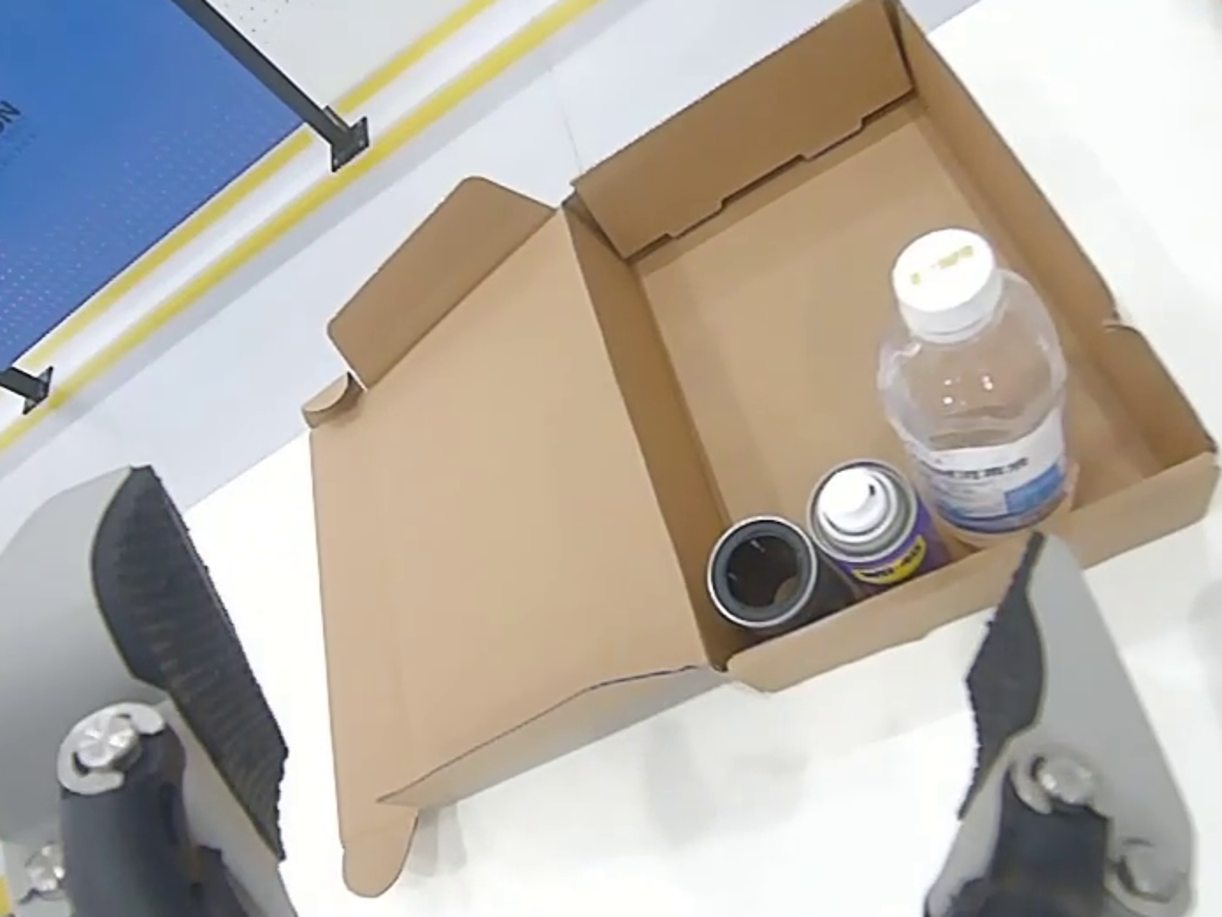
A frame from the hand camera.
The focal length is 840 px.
If your eyes travel down the frame, which of the bottle near x=970, y=364 or the black cylinder near x=766, y=571 is the final one they meet?
the black cylinder
Looking from the camera, where would a wedge on the black cylinder near x=766, y=571 stop it from drifting sideways into the bottle near x=970, y=364, left or right?
right
If someone pokes the right side of the black cylinder near x=766, y=571 from the camera's perspective, does it slide farther or closer with respect to the bottle near x=970, y=364?
farther
